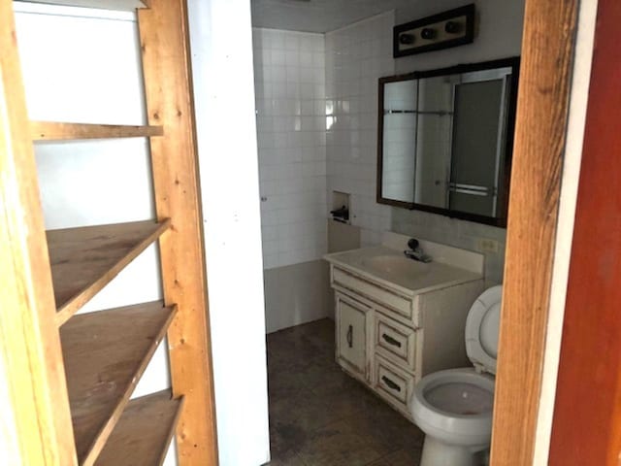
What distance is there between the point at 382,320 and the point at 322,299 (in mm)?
1310

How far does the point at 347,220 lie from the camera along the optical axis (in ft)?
11.4

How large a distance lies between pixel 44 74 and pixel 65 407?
0.98m

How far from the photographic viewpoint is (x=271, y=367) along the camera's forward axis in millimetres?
3109

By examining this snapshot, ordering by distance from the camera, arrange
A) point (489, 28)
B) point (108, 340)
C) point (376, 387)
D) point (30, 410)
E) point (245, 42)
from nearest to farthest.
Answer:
point (30, 410)
point (108, 340)
point (245, 42)
point (489, 28)
point (376, 387)

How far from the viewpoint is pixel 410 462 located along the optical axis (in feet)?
7.14

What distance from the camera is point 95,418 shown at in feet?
2.62

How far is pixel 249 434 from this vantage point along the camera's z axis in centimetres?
211

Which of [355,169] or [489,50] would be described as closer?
[489,50]

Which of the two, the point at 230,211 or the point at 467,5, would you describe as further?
the point at 467,5

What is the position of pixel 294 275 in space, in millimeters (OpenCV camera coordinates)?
(-130, 343, 3619)

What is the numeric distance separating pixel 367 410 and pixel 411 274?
2.75 ft

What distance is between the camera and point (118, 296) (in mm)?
1400

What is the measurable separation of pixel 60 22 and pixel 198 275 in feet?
2.63

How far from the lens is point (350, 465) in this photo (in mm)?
2162

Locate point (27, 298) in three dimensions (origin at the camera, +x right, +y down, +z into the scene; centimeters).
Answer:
(-34, 8, 54)

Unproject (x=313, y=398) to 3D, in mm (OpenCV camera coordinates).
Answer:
(21, 1014, 2727)

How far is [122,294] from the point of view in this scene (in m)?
1.40

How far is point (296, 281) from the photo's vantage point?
143 inches

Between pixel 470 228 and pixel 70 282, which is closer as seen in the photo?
pixel 70 282

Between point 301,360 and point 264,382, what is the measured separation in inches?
43.8

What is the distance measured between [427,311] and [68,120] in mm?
1817

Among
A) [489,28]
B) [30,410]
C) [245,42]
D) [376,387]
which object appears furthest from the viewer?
[376,387]
